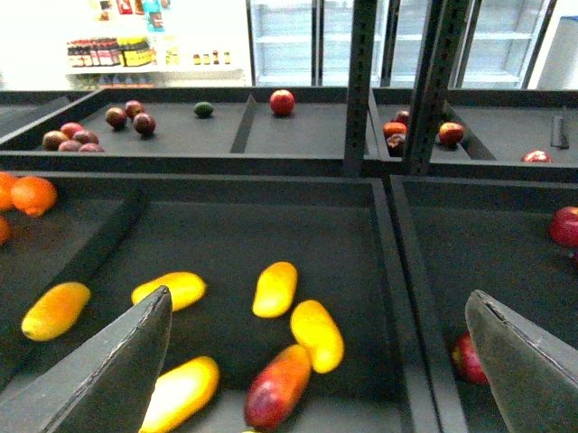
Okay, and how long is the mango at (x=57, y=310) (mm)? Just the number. 125
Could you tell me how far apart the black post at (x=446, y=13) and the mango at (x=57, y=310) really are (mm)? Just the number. 857
